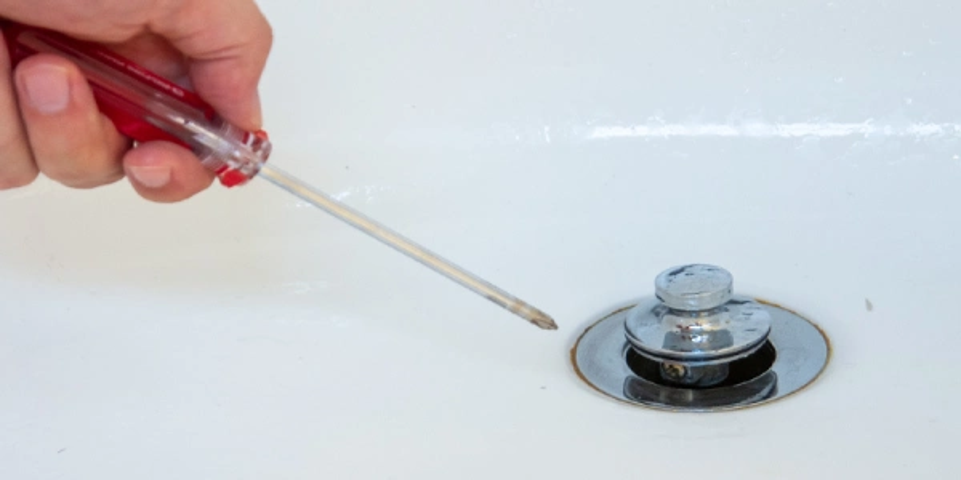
The drain stopper knob measures 4.1 centimeters across.
The real-world length of the metal screwdriver shaft comes to approximately 9.3 centimeters.
The physical length of the metal drain ring comes to roughly 7.2 centimeters.
The camera's distance to the drain stopper knob comes out to 54.3 centimeters.
